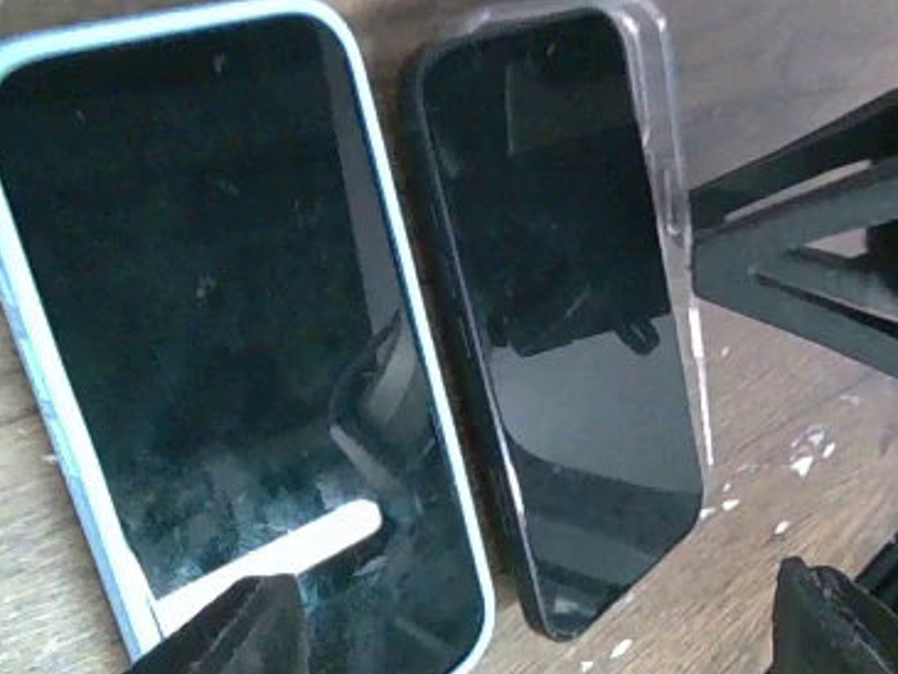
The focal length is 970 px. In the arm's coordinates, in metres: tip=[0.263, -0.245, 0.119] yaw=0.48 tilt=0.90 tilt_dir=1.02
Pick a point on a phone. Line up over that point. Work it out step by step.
Phone: at (175, 180)
Where the gripper would land: (121, 480)
Gap right in the image ≈ 0.009 m
Gap up in the image ≈ 0.050 m
Image right, in the arm's axes = (cos(yaw), sin(yaw)) = (cos(0.48), sin(0.48)) = (0.887, 0.462)
Image up, in the arm's axes = (-sin(yaw), cos(yaw)) = (-0.462, 0.887)
Move = gap right × image right + gap up × image up = 0.009 × (0.887, 0.462) + 0.050 × (-0.462, 0.887) = (-0.015, 0.049) m
New position = tip + move = (0.263, -0.245) + (-0.015, 0.049) = (0.248, -0.196) m
Length of the move = √((-0.015)² + 0.049²) = 0.051 m
Lined up before moving (within 0.02 m)? 0.051 ≥ 0.02, so no
